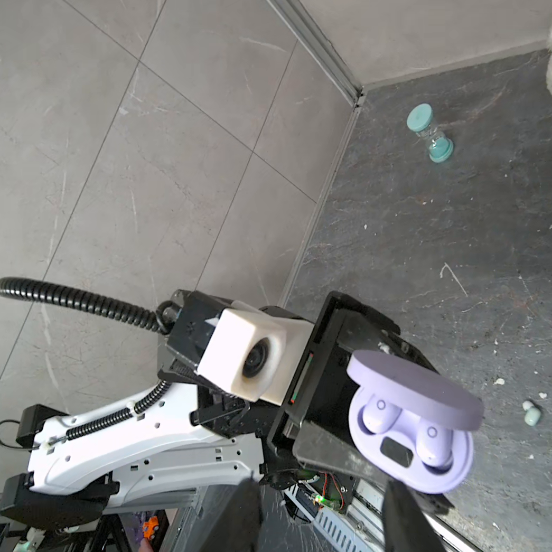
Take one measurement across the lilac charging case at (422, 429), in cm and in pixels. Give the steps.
Physical span ≈ 5.8 cm
Edge pixels: (353, 398), (472, 452)
Apparent span = √((472 - 353)² + (452 - 398)²) = 131 px
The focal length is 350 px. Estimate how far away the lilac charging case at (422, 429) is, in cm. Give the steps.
Depth = focal length × physical span / apparent span = 350 × 5.8 / 131 = 15.5 cm
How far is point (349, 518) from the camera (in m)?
0.564
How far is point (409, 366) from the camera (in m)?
0.159
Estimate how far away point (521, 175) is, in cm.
55.2
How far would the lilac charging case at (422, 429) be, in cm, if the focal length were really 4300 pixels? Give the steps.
Depth = focal length × physical span / apparent span = 4300 × 5.8 / 131 = 190.4 cm
